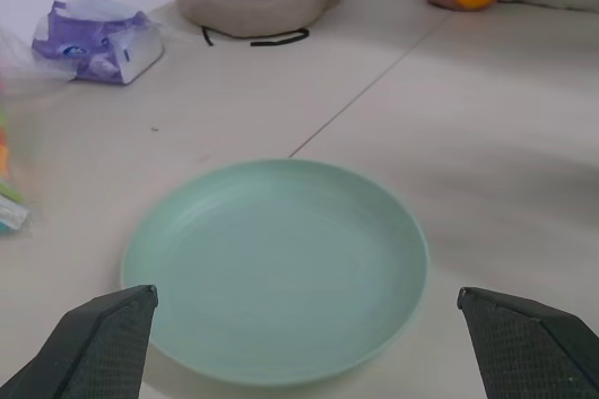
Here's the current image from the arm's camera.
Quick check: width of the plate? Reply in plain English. About 19.2 cm across.
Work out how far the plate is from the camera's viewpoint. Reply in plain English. 29.9 cm, roughly.
